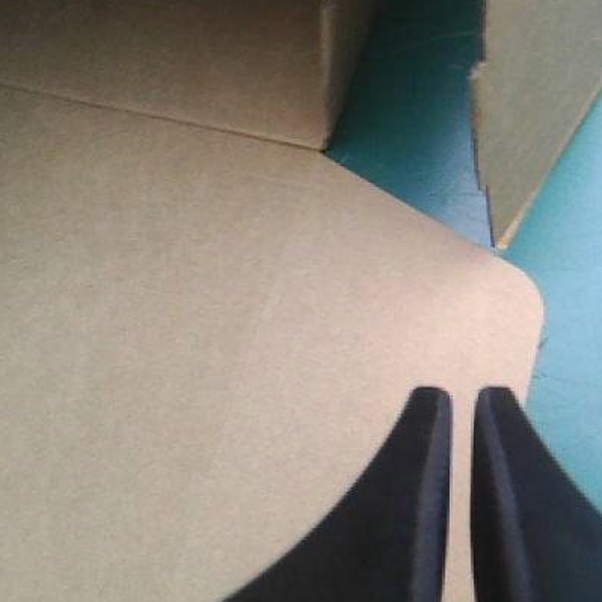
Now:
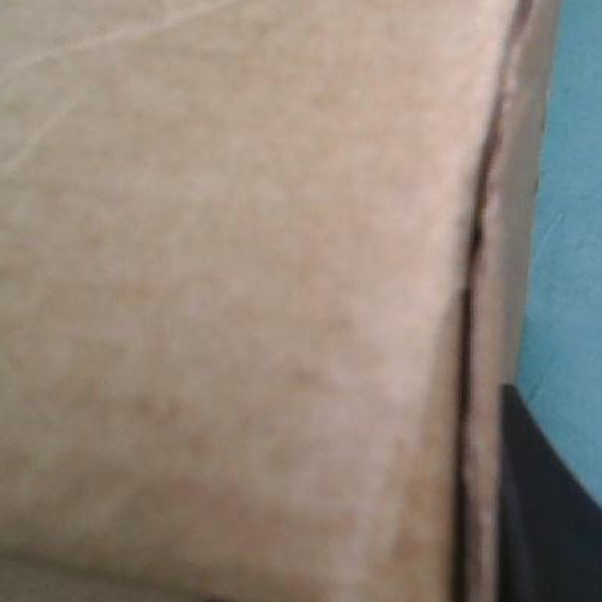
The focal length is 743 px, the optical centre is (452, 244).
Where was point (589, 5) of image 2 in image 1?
out of view
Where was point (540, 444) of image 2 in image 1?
on the gripper
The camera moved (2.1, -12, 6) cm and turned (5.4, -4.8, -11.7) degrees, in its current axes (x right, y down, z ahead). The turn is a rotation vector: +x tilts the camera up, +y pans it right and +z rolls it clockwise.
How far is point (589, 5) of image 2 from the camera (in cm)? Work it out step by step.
Same point in image 1: out of view, so can't triangulate
Depth by eye: about 30.0 cm
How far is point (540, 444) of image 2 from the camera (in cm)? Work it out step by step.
Same point in image 1: it moves with the camera, so can't triangulate
Depth by eye: about 9.7 cm
